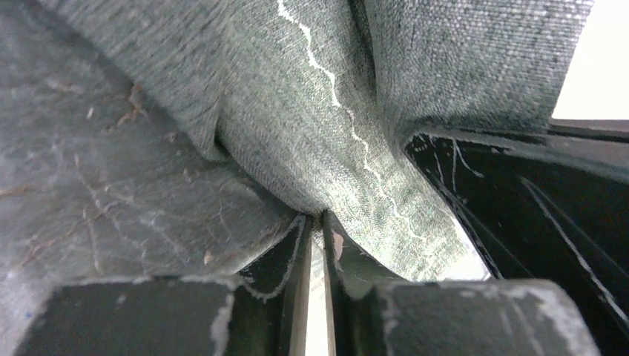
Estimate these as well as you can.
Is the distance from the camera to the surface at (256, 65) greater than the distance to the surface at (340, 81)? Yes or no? No.
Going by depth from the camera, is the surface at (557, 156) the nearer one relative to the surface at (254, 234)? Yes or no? Yes.
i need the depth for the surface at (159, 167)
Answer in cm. About 10.0 cm.
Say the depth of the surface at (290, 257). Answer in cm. Close to 9.2 cm.
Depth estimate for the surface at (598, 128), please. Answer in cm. Looks like 8.1 cm.
